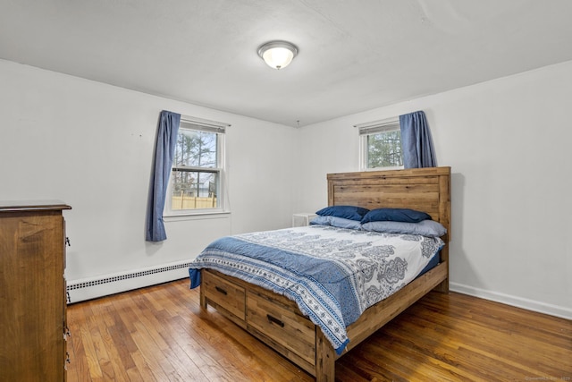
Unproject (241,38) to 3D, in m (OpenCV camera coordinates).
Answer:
(-0.35, -1.21, 2.18)

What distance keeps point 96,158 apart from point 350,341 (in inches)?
125

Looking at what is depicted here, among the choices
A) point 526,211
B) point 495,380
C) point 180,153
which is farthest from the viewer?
point 180,153

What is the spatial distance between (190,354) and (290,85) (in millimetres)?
2791

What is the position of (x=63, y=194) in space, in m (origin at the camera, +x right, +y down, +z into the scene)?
(-2.33, 0.04, 2.88)

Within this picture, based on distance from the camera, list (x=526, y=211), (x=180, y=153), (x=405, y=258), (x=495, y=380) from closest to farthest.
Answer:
1. (x=495, y=380)
2. (x=405, y=258)
3. (x=526, y=211)
4. (x=180, y=153)

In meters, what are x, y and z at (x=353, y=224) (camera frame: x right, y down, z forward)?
(0.85, 0.43, 3.44)

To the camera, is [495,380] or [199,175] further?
[199,175]

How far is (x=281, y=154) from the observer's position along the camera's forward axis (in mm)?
5012

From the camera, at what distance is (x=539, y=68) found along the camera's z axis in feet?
8.98

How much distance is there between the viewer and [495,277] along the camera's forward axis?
301 centimetres

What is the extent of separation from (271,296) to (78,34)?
251cm

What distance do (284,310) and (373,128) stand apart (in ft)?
10.3

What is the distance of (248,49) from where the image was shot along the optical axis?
7.76 feet

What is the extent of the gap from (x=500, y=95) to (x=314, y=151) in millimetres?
2700

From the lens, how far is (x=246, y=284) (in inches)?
88.2

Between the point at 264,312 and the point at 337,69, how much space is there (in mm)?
2353

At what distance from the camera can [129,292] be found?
3260mm

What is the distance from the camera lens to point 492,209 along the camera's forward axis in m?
3.03

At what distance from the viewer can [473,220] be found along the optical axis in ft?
10.4

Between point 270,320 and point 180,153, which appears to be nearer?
point 270,320

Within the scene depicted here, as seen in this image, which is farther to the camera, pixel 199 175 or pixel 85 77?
pixel 199 175

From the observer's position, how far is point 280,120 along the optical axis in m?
4.75
